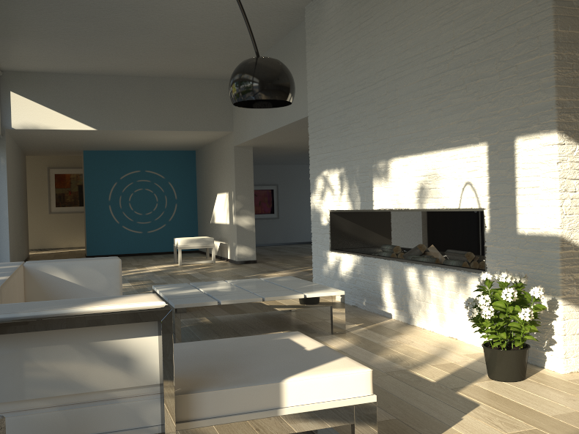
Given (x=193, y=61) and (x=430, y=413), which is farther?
(x=193, y=61)

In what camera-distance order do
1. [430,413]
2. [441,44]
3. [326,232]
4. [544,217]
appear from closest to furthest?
[430,413] → [544,217] → [441,44] → [326,232]

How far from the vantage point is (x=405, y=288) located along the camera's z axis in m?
4.99

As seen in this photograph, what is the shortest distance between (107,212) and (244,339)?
11254mm

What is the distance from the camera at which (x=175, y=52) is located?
28.7 ft

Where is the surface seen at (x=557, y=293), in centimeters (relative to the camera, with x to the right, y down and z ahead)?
(142, 40, 341)

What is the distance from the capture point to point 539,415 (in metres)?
2.77

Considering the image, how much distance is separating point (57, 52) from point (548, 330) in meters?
7.32

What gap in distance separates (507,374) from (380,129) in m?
2.57

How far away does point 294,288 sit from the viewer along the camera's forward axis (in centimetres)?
493

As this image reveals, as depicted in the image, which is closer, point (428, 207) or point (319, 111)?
point (428, 207)

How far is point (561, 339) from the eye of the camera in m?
3.41

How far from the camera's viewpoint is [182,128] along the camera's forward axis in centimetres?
1047

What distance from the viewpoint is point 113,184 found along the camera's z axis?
13.5 meters

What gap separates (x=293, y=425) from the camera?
2.11m

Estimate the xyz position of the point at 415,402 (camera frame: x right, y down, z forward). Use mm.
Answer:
(587, 863, 3006)

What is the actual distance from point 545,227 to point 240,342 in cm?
183

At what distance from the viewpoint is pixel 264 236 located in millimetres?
15622

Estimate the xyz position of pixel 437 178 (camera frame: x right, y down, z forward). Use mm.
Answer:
(1035, -271, 4504)

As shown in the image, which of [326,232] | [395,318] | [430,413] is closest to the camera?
[430,413]

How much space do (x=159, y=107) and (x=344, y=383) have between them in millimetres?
8781

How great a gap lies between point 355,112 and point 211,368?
12.7 feet

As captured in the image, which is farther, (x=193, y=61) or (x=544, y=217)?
(x=193, y=61)
